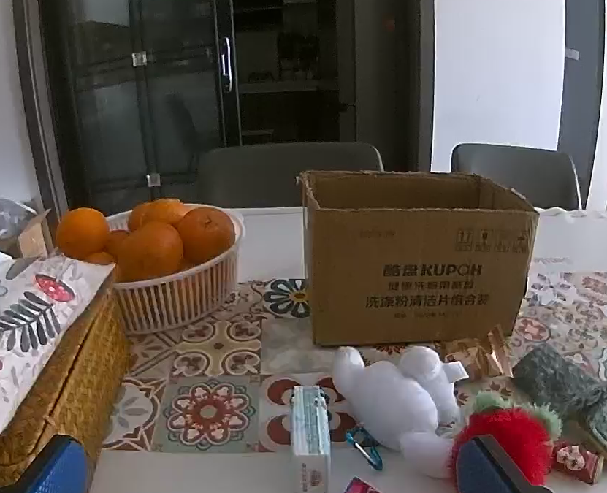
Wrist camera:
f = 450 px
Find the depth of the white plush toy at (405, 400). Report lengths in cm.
roughly 33cm
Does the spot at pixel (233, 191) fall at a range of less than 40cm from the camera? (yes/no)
no
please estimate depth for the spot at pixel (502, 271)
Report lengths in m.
roughly 0.43m
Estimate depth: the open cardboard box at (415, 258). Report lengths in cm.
roughly 42cm
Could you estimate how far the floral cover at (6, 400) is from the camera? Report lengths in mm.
roughly 218mm
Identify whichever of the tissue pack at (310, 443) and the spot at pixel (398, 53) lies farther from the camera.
the spot at pixel (398, 53)
